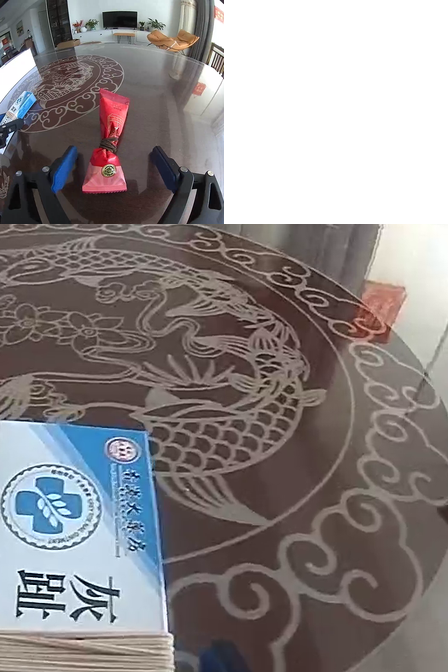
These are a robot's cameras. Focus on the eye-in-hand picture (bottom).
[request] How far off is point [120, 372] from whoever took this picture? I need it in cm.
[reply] It's roughly 19.7 cm from the lens.
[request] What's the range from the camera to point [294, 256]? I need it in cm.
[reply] It's 33.0 cm away.
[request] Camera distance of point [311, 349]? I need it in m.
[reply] Depth: 0.243 m.
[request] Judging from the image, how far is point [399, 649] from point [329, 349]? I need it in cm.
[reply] About 14.8 cm apart.
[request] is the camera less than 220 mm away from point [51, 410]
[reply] Yes.
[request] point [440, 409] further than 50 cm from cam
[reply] No.
